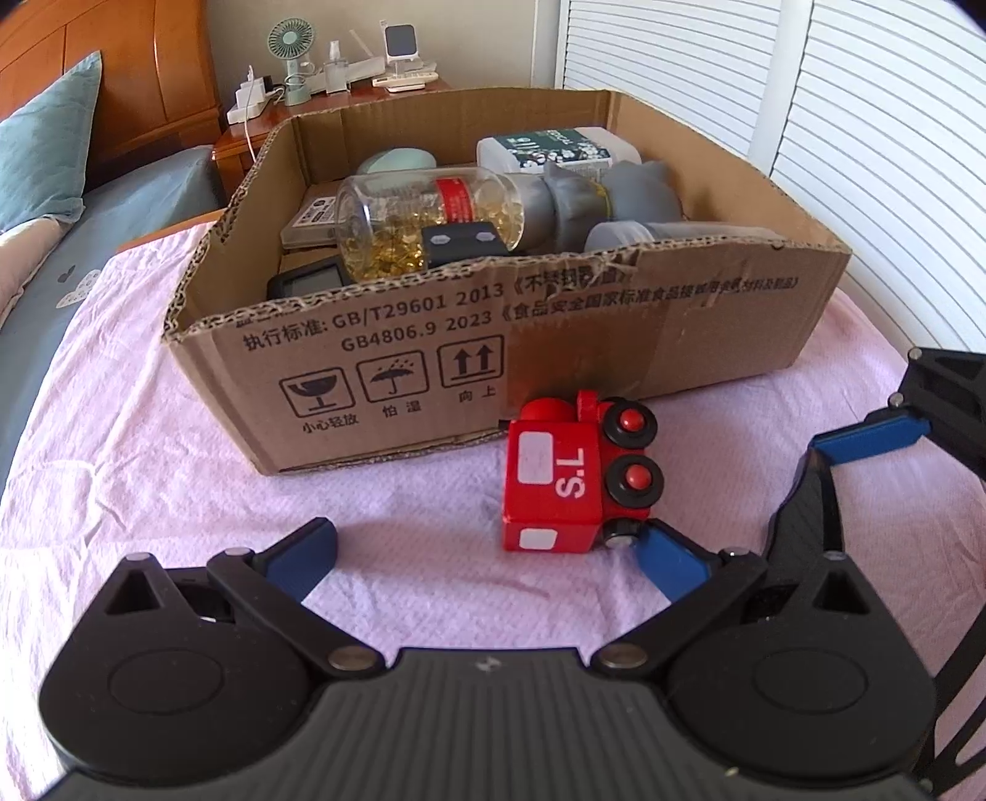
Which way in the image should the white bottle at (x=337, y=65) be dragged so it ends up nearer the red toy train, left or right? Right
Imagine a barrier running down the left edge of the frame. Which would be nearer to it sideways, the red toy train or the white bottle at (x=337, y=65)? The white bottle
Sorting objects by depth in ascending order, with depth measured from the camera, which comes last, the red toy train or the white bottle at (x=337, y=65)? The white bottle
With a depth crop keeping only points closer than some threshold, which of the red toy train or the white bottle at (x=337, y=65) could be kept while the other is removed? The red toy train
